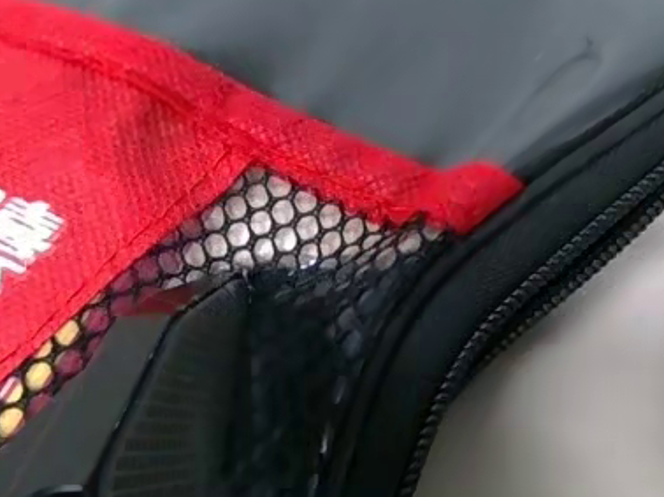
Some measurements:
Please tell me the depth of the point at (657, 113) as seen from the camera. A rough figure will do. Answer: 0.09 meters
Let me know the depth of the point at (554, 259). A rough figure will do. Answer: 0.09 meters
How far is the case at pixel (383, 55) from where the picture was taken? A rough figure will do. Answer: 0.11 meters
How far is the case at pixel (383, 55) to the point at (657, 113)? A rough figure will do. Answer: 0.04 meters
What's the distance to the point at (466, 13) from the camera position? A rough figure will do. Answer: 0.11 meters
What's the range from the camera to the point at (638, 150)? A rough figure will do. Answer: 0.09 meters
